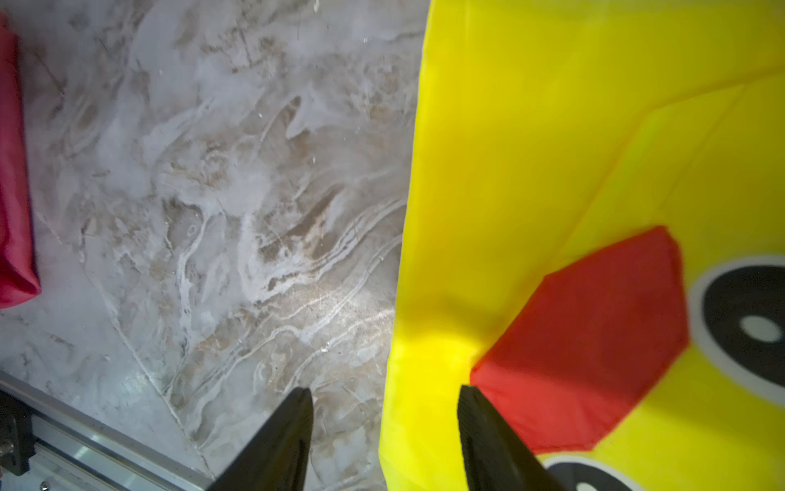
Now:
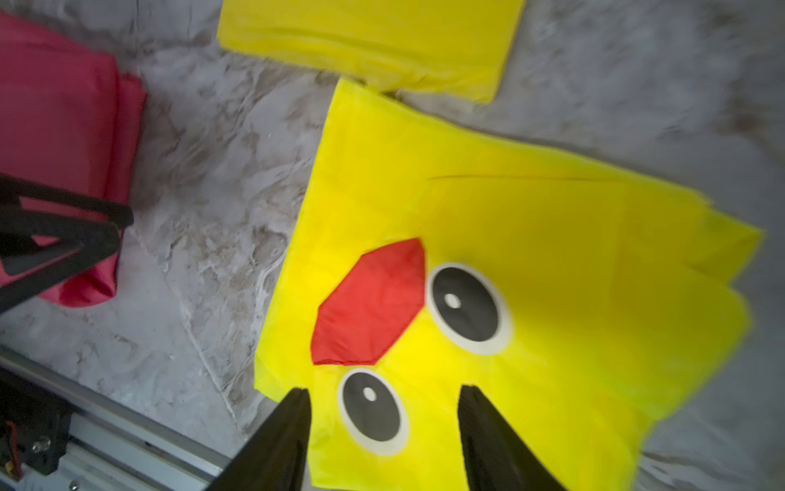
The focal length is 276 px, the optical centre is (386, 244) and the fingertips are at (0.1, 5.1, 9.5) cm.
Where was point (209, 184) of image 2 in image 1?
[105, 149]
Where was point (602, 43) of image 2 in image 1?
out of view
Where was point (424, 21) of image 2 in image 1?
out of view
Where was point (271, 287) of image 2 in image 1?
[193, 274]
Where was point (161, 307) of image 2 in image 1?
[87, 303]
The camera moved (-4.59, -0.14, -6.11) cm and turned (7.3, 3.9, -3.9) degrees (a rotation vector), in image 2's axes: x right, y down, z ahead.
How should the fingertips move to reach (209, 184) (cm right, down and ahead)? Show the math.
Same point in image 1: (105, 149)
Lens distortion: small
Corrected for the turn = (105, 149) rotated by (-7.3, -3.9, 3.9) degrees = (83, 162)
Shift in x = 83 − 209 = -126 px
Pixels from centre = 83 − 386 = -303 px
Depth = (focal length × move right − pixels from centre × move ahead) / shift = (276 × (-4.59) − (-303) × (-6.11)) / (-126) = (-1266.84 − 1851.33) / (-126) = -3118.17 / (-126) = 24.7 cm
Right of the camera ≈ -15.9 cm
Down from the camera ≈ -5.0 cm
From the fingertips = (right, down, depth) − fingertips = (-15.9, -5.0, 24.7) − (0.1, 5.1, 9.5) = (-16.0, -10.1, 15.2) cm
Between the fingers? no
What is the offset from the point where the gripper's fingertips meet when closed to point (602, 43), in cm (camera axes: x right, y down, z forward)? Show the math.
Same point in image 1: out of view, so can't triangulate
Depth by eye ≈ 18.2 cm
Right of the camera ≈ 14.3 cm
Down from the camera ≈ -12.4 cm
From the fingertips = (right, down, depth) − fingertips = (14.3, -12.4, 18.2) − (0.1, 5.1, 9.5) = (14.2, -17.5, 8.7) cm
Between the fingers? no
